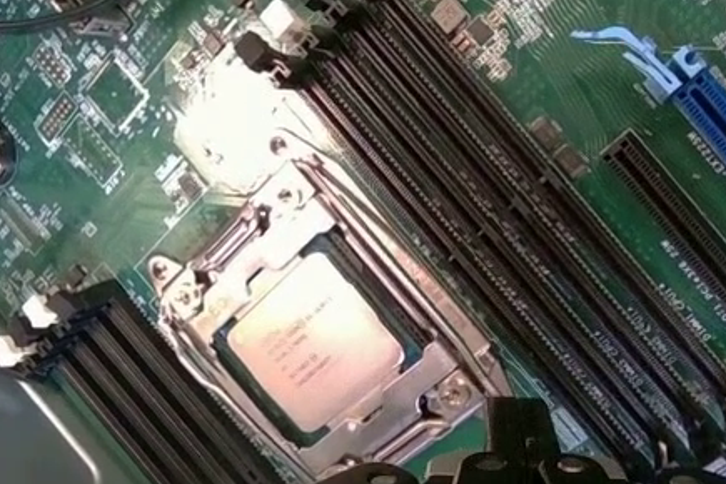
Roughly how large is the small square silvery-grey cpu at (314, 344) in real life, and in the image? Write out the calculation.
Real span ≈ 3.8 cm
Edges: (270, 292), (361, 399)
Span in the image = √((361 - 270)² + (399 - 292)²) = 140 px
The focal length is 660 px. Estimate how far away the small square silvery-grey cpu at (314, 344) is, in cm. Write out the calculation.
Distance = focal length × real span / span in the image = 660 × 3.8 / 140 = 17.9 cm
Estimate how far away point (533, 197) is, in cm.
16.1
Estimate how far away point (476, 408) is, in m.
0.175
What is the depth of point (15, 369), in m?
0.201
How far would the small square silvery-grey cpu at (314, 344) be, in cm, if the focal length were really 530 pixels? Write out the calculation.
Distance = focal length × real span / span in the image = 530 × 3.8 / 140 = 14.4 cm
